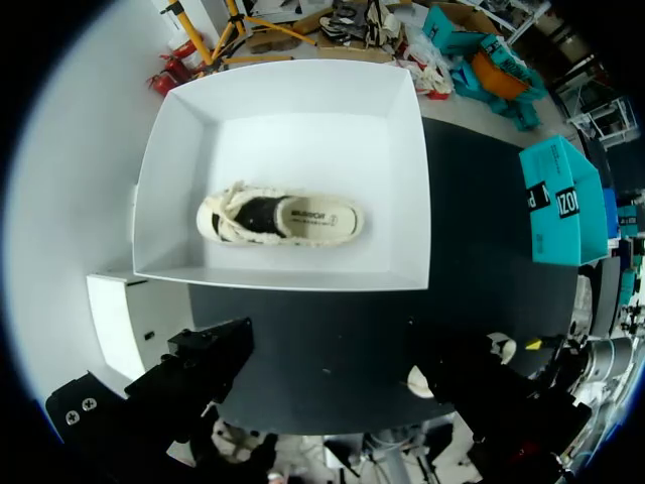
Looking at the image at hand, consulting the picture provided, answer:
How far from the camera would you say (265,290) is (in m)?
0.344

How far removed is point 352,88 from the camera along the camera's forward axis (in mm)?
268

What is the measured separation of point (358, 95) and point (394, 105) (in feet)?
0.210

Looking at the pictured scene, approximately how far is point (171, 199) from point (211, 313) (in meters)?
0.218

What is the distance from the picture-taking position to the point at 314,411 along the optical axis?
34.7cm

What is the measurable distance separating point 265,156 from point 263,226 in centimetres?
15.5

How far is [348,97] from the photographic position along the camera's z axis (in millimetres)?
293

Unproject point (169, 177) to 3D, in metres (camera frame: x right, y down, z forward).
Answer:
(-0.266, -0.117, 0.271)

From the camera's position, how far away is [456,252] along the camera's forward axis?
347mm

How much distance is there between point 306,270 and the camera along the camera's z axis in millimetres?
344

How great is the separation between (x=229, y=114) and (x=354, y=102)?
0.777ft

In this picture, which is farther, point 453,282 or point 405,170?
point 453,282

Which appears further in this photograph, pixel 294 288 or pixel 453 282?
pixel 453 282

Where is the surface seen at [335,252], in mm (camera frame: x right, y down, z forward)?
(11, 8, 344)

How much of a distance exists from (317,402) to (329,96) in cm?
56.9

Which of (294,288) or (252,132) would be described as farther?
(252,132)

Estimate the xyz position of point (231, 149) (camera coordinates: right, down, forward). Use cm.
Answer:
(-18.2, -18.4, 34.0)

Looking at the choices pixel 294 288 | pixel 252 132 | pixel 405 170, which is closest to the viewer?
pixel 294 288

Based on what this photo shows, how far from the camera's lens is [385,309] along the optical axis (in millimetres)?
346

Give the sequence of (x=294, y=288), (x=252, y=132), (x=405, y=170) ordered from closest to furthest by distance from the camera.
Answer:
(x=294, y=288), (x=405, y=170), (x=252, y=132)

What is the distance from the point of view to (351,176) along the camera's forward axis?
0.343m

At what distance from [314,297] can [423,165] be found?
25.5 cm

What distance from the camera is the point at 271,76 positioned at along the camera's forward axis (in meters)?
0.233
